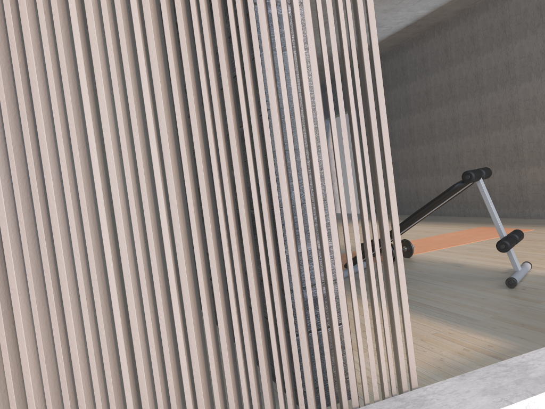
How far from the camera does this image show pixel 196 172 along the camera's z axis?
9.41ft

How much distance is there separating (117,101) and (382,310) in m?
0.80

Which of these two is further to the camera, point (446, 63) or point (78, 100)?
point (446, 63)

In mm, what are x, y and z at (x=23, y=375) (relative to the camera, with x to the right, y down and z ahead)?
(-481, 331, 913)

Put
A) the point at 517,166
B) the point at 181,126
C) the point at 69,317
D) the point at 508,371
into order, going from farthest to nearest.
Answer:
the point at 517,166
the point at 508,371
the point at 181,126
the point at 69,317

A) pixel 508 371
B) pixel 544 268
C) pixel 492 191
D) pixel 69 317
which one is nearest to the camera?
pixel 69 317

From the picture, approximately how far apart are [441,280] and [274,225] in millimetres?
2036

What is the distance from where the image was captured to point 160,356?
40.2 inches

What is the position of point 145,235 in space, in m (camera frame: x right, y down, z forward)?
(-0.27, 0.07, 1.02)

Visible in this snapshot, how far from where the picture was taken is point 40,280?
937 mm

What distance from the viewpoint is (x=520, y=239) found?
10.3 feet

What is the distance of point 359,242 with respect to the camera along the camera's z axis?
3.83 ft

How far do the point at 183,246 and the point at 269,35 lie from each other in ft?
1.74

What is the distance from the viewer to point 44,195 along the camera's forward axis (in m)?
0.94

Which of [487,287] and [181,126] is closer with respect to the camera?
[181,126]

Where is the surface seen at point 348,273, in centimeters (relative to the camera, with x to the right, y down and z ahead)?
(19, 17, 118)

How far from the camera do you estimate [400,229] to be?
338 centimetres

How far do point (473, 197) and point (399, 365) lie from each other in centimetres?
589

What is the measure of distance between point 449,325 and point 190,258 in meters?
1.79

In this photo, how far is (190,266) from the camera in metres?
1.05

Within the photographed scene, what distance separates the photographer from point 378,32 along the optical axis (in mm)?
6719

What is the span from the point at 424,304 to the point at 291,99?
1710mm

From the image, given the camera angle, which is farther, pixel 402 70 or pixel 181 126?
pixel 402 70
